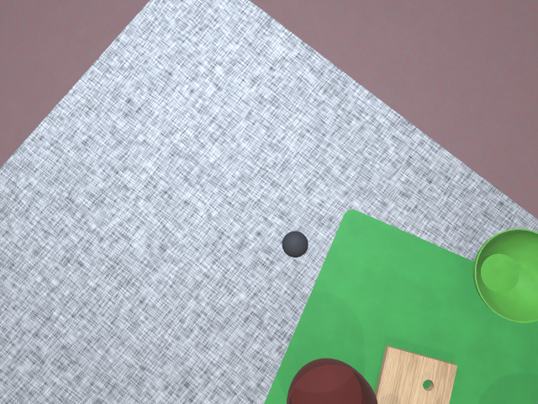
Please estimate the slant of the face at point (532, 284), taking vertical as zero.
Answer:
Roughly 38 deg
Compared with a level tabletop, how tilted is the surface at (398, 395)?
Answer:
Roughly 0 deg
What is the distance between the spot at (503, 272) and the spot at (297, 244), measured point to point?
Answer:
Roughly 35.0 cm
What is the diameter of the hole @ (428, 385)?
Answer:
Roughly 1.7 cm
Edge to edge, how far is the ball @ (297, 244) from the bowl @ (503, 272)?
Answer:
Roughly 25.5 cm
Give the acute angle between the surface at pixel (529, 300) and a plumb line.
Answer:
Roughly 35 deg
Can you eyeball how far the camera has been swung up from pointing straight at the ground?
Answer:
Roughly 7 deg
